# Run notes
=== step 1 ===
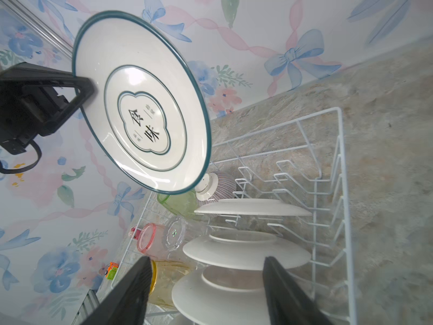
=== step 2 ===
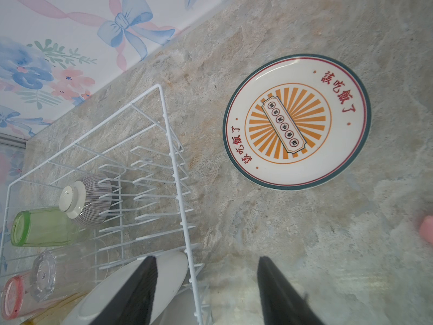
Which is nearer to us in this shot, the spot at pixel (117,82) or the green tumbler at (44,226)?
The green tumbler at (44,226).
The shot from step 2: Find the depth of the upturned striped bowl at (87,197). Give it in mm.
339mm.
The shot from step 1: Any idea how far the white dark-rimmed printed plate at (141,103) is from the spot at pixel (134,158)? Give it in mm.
73mm.
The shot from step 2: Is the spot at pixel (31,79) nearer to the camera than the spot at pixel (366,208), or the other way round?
The spot at pixel (366,208).
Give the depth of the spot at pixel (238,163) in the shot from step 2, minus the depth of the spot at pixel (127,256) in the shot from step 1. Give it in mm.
-370mm.
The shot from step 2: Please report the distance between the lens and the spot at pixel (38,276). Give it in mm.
282mm.
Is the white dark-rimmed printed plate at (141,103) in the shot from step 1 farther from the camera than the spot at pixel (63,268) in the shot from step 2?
No.
